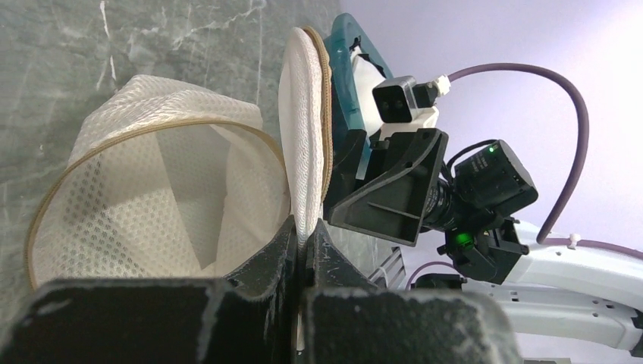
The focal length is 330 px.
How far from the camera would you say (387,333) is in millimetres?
31

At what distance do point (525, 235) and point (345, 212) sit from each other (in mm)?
255

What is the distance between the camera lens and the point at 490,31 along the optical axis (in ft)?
2.26

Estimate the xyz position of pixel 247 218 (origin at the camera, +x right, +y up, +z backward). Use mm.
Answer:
(-56, -26, -251)

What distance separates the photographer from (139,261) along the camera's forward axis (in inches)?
8.31

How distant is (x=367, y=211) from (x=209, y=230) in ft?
0.40

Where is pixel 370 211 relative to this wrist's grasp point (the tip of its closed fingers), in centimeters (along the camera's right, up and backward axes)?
(4.5, -0.3, -10.4)

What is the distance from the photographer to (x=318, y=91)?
0.12 m

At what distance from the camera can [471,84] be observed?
70.9 centimetres

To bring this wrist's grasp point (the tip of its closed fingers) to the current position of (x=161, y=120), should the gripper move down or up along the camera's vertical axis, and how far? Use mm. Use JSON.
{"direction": "up", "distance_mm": 54}

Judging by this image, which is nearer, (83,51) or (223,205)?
(83,51)

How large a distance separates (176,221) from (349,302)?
0.752ft

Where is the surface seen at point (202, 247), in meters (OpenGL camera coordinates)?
(-0.090, -0.048, -0.248)

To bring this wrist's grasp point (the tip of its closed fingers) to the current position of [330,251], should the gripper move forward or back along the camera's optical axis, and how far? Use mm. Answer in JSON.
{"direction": "back", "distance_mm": 49}

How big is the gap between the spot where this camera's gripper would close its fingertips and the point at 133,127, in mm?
115

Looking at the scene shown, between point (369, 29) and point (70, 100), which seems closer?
point (70, 100)

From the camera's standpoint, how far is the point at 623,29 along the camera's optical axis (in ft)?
1.96

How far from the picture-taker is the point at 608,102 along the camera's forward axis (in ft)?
2.00

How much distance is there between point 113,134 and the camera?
0.18 metres

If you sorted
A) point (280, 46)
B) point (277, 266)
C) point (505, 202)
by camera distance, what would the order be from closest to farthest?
point (277, 266) < point (505, 202) < point (280, 46)

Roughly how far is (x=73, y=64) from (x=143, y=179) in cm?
8.1

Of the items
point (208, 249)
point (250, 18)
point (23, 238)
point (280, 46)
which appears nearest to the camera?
point (23, 238)

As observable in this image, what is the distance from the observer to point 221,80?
32.6 cm

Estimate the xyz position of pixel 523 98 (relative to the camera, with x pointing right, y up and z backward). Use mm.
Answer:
(417, 175, -667)

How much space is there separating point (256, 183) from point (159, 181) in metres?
0.07

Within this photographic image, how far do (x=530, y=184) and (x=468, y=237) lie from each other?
80mm

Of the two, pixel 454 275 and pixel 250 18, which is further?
pixel 454 275
